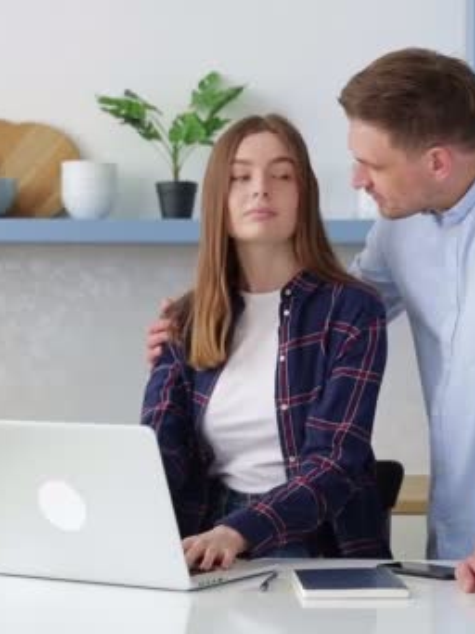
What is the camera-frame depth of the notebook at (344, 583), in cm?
199.5
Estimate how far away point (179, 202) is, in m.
3.877
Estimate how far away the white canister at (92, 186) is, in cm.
387.3
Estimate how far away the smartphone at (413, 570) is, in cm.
213.7
